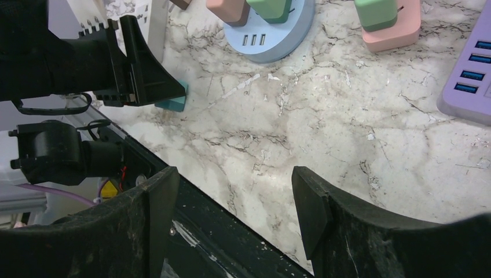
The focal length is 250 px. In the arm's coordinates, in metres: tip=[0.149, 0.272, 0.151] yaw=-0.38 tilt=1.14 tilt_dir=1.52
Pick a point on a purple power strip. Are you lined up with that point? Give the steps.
Purple power strip: pixel (464, 101)
Going straight down, the gripper lands at: (316, 174)
Gap right in the image ≈ 0.123 m
Gap up in the image ≈ 0.049 m
Image right, in the arm's axes = (cos(yaw), sin(yaw)) = (cos(-0.38), sin(-0.38)) = (0.929, -0.371)
Image up, in the arm's axes = (-sin(yaw), cos(yaw)) = (0.371, 0.929)
Move = gap right · image right + gap up · image up = 0.123 · (0.929, -0.371) + 0.049 · (0.371, 0.929) = (0.132, 0.000) m
New position = tip + move = (0.149, 0.272) + (0.132, 0.000) = (0.281, 0.272) m
Distance to move = √(0.132² + 0.000²) = 0.132 m
Lined up (within 0.02 m)? 0.132 ≥ 0.02, so no
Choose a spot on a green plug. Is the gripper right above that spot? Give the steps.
Green plug: pixel (377, 11)
Going straight down, the gripper lands at: (316, 174)
Gap right in the image ≈ 0.076 m
Gap up in the image ≈ 0.120 m
Image right, in the arm's axes = (cos(yaw), sin(yaw)) = (cos(-0.38), sin(-0.38)) = (0.929, -0.371)
Image up, in the arm's axes = (-sin(yaw), cos(yaw)) = (0.371, 0.929)
Move = gap right · image right + gap up · image up = 0.076 · (0.929, -0.371) + 0.120 · (0.371, 0.929) = (0.115, 0.083) m
New position = tip + move = (0.149, 0.272) + (0.115, 0.083) = (0.264, 0.355) m
Distance to move = √(0.115² + 0.083²) = 0.142 m
Lined up (within 0.02 m)? 0.142 ≥ 0.02, so no
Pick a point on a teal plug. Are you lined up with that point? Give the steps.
Teal plug: pixel (174, 104)
Going straight down, the gripper lands at: (316, 174)
Gap right in the image ≈ -0.202 m
Gap up in the image ≈ 0.106 m
Image right, in the arm's axes = (cos(yaw), sin(yaw)) = (cos(-0.38), sin(-0.38)) = (0.929, -0.371)
Image up, in the arm's axes = (-sin(yaw), cos(yaw)) = (0.371, 0.929)
Move = gap right · image right + gap up · image up = -0.202 · (0.929, -0.371) + 0.106 · (0.371, 0.929) = (-0.148, 0.173) m
New position = tip + move = (0.149, 0.272) + (-0.148, 0.173) = (0.001, 0.445) m
Distance to move = √((-0.148)² + 0.173²) = 0.228 m
Lined up (within 0.02 m)? 0.228 ≥ 0.02, so no
